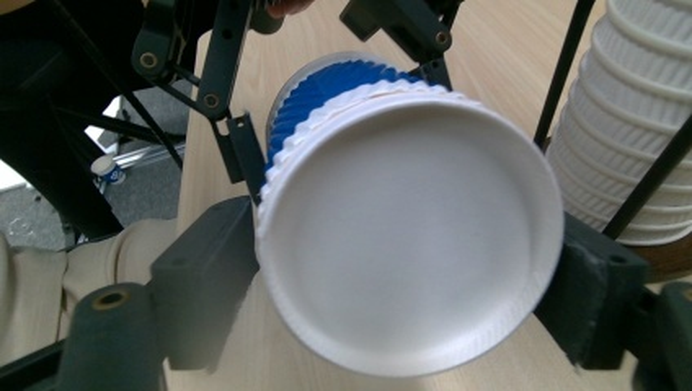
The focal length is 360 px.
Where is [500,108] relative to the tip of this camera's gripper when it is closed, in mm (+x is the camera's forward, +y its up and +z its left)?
(171, 76, -115)

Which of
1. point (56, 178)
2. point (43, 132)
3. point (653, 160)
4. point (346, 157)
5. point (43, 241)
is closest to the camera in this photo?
point (346, 157)

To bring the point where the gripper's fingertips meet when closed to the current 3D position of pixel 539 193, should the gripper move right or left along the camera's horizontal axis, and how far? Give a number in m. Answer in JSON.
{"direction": "right", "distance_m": 0.030}

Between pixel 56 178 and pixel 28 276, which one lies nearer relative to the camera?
pixel 28 276

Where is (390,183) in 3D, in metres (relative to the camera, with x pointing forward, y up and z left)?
(0.069, 0.002, -0.009)

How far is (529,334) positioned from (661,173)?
3.76 inches

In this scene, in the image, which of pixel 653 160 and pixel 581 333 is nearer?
pixel 581 333

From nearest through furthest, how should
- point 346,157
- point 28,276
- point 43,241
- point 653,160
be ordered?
point 346,157 < point 653,160 < point 28,276 < point 43,241

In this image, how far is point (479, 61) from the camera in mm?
327

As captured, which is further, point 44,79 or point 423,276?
point 44,79

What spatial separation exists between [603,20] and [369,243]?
0.15 m

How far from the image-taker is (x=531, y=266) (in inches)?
3.00

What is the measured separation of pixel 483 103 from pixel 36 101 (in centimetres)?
41.0

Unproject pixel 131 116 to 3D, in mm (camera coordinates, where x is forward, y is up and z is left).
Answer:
(1619, 361, 982)

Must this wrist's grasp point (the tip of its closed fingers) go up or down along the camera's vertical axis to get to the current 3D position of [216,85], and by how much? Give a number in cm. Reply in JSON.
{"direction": "up", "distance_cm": 5.3}

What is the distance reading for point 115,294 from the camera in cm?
6.3

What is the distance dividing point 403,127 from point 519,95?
26.9 cm

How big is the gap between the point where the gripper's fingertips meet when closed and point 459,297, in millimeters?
42

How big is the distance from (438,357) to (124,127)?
1.50 metres

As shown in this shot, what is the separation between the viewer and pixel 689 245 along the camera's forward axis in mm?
180

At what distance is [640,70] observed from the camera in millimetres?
130

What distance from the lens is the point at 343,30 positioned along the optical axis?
1.343 ft

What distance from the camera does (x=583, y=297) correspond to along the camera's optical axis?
7.1 centimetres

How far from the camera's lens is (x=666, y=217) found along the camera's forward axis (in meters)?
0.17

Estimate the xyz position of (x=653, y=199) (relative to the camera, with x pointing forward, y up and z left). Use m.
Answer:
(0.157, -0.002, -0.138)

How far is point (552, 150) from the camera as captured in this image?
198 millimetres
